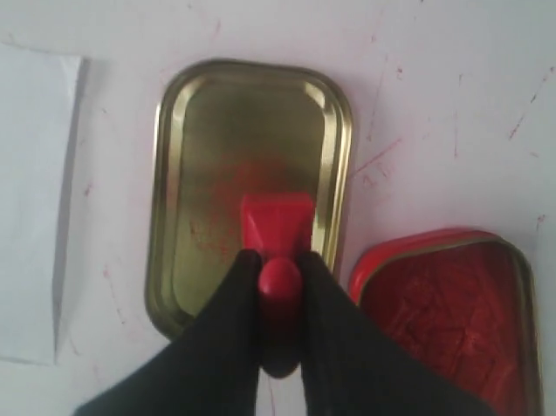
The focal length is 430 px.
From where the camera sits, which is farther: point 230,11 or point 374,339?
point 230,11

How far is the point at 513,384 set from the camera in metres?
0.218

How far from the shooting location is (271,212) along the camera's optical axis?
11.7cm

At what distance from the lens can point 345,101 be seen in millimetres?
194

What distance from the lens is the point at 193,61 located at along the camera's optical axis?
0.188 m

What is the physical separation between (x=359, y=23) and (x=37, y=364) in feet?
0.705

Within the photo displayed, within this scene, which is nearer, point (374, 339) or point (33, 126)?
point (374, 339)

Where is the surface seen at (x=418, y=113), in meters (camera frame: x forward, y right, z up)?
(0.199, 0.065, 0.044)

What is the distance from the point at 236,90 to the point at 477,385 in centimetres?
18.3

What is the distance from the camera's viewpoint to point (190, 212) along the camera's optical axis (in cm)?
19.8

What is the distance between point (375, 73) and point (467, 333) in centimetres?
13.1

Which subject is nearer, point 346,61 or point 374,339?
point 374,339

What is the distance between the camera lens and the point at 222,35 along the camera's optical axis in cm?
18.7

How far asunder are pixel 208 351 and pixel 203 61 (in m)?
0.143

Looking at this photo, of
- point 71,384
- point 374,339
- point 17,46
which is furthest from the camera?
point 71,384

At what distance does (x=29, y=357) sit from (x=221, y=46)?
0.549 ft

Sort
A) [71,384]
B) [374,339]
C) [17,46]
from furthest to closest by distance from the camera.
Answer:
1. [71,384]
2. [17,46]
3. [374,339]

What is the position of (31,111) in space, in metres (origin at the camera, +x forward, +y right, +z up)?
(0.187, -0.107, 0.042)

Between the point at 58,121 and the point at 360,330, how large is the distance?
166 millimetres

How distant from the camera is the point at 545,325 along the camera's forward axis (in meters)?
0.223

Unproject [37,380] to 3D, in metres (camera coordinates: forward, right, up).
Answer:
(0.206, -0.112, -0.080)

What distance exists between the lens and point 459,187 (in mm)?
206

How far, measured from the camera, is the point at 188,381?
0.221ft
